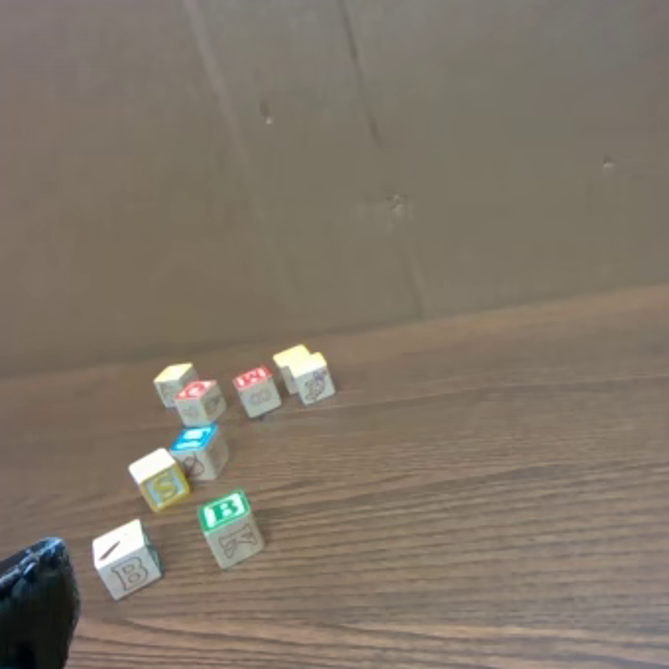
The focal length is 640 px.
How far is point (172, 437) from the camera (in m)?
0.56
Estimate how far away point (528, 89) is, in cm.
53.5
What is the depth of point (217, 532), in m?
0.38
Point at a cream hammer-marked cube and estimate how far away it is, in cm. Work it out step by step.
Pixel: (156, 471)
Edges: (147, 455), (174, 503)
Size in pixels = sqrt((174 - 147)^2 + (503 - 455)^2) = 55 px
Real size ≈ 4.1 cm
Depth = focal length * real size / size in pixels = 640 * 4.1 / 55 = 47.7 cm
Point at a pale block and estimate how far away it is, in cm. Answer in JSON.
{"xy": [199, 402], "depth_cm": 55.7}
